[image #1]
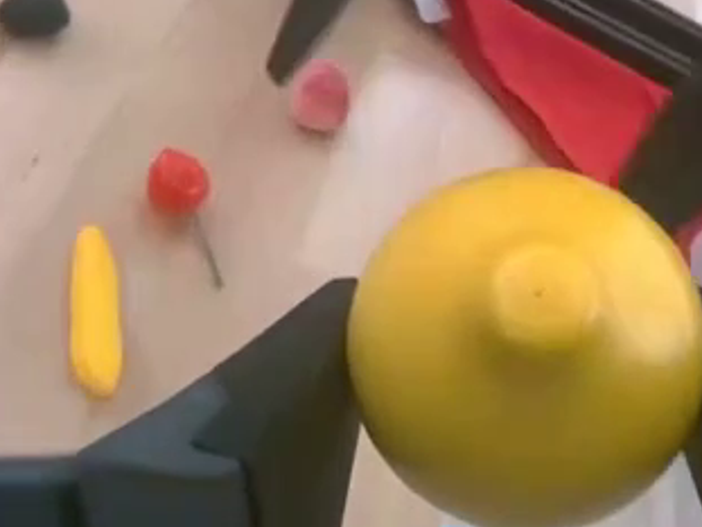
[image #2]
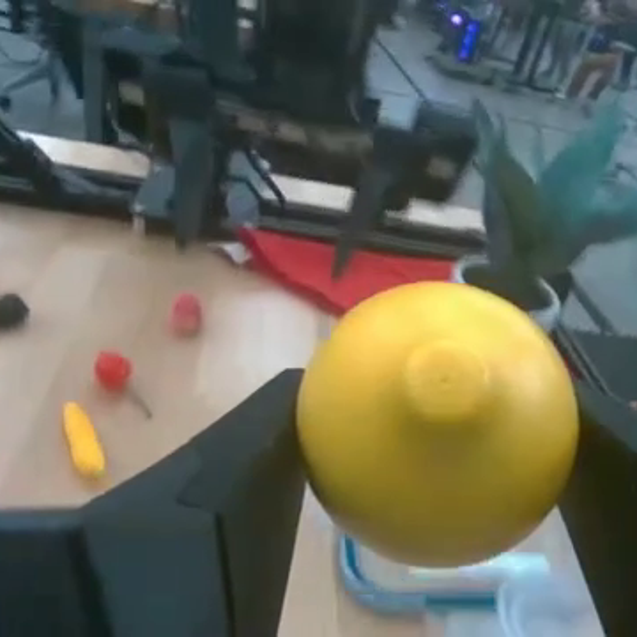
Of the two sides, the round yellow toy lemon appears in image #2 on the right.
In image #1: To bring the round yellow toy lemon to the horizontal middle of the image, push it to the left.
